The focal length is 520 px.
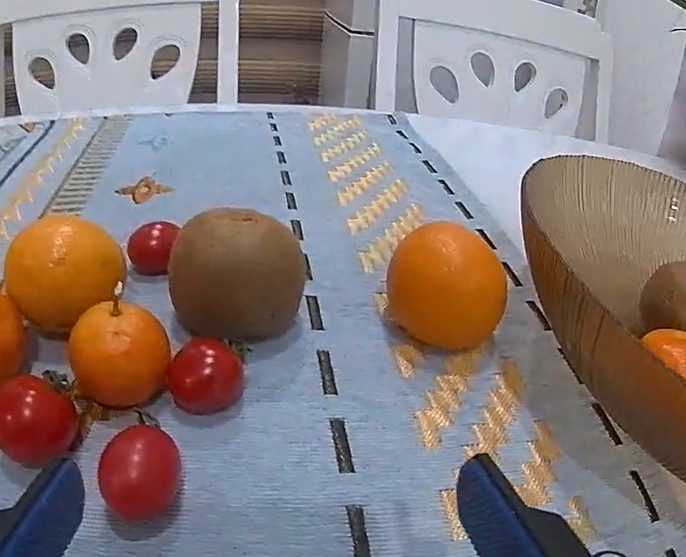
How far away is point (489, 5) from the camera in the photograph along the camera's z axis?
608mm

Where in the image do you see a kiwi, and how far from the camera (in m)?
[238, 273], 0.202 m

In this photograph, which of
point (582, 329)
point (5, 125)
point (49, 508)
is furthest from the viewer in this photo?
point (5, 125)

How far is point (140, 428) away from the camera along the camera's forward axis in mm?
151

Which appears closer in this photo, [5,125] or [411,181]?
[411,181]

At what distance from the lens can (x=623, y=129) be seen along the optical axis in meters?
0.730

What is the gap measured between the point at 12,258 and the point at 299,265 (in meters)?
0.126

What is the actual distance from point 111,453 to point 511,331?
20.1cm

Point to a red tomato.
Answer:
[140,470]

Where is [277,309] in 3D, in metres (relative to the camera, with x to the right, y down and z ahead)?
(-0.027, 0.013, 0.215)

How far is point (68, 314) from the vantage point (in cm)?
19.6

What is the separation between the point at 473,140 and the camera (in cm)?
51.5

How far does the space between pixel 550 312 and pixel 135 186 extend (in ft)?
0.944

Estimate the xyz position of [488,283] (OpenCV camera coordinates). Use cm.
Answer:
(6.2, 0.2, 21.5)

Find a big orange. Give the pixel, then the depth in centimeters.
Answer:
[447,286], 21.4 centimeters

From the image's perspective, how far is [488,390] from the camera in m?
0.222

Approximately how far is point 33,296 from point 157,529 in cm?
11.1

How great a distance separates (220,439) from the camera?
0.597ft

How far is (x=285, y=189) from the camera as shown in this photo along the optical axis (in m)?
0.364

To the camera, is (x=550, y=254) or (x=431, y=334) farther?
(x=431, y=334)
